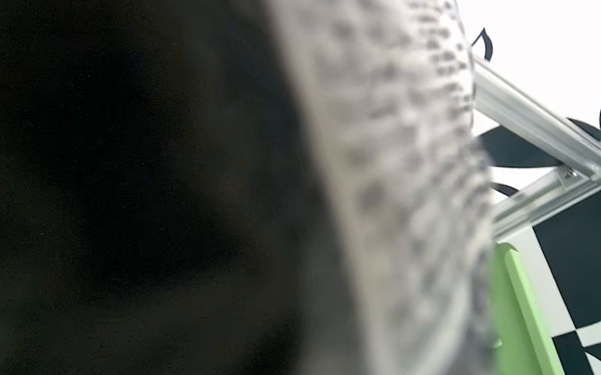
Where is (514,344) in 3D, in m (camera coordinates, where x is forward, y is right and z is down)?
(0.268, 0.164, 0.112)

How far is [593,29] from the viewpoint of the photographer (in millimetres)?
283

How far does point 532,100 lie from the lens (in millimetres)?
316

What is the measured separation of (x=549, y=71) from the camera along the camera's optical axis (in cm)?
32.0

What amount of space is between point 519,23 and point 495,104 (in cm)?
6.8

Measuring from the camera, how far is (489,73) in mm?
291

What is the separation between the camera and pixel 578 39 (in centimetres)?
29.1

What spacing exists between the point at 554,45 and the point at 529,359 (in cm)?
25.2

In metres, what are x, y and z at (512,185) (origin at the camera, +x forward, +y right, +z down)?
(0.463, 0.291, -0.003)

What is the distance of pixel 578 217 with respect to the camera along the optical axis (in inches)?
16.81

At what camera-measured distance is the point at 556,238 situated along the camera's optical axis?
44.6cm

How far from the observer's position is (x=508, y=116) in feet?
1.06

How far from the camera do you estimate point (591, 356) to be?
38.9 cm

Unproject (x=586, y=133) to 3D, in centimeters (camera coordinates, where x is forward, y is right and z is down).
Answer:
(37.7, 33.2, -5.8)
